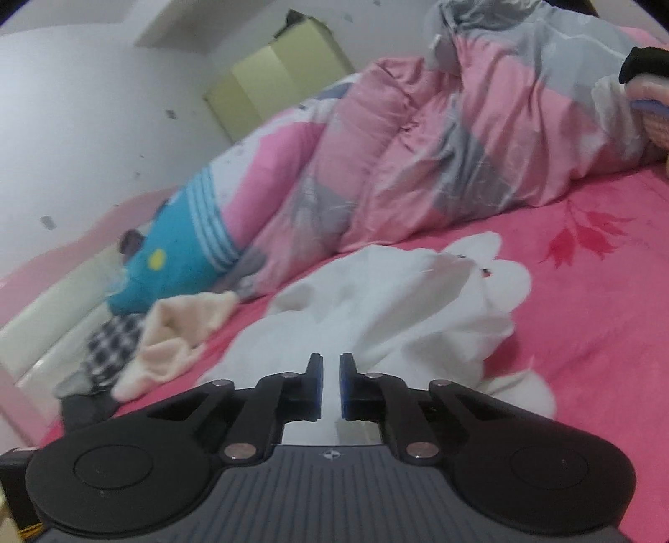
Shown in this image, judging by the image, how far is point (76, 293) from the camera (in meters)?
0.93

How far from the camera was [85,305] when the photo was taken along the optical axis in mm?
955

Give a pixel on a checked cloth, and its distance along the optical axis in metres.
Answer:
(109,351), 0.646 metres

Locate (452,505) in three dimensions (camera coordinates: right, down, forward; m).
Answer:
(0.020, 0.037, 0.040)

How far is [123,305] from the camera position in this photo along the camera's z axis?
73.2 centimetres

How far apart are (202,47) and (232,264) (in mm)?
2762

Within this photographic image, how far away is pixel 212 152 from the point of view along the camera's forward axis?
199.6cm

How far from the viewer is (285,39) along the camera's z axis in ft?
5.36

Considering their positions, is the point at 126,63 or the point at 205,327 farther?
the point at 126,63

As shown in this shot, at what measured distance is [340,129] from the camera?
1.934 feet

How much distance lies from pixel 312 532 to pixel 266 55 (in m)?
2.40

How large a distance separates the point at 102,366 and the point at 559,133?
103.7cm

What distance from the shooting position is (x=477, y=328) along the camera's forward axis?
16.5 centimetres

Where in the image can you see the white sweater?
(376,301)

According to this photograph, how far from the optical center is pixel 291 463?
5.3cm

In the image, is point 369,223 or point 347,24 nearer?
point 369,223

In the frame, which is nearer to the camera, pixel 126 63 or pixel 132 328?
pixel 132 328

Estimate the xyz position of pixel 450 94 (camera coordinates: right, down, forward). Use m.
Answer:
(0.229, -0.371, 0.495)

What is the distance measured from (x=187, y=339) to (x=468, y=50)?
80.6cm
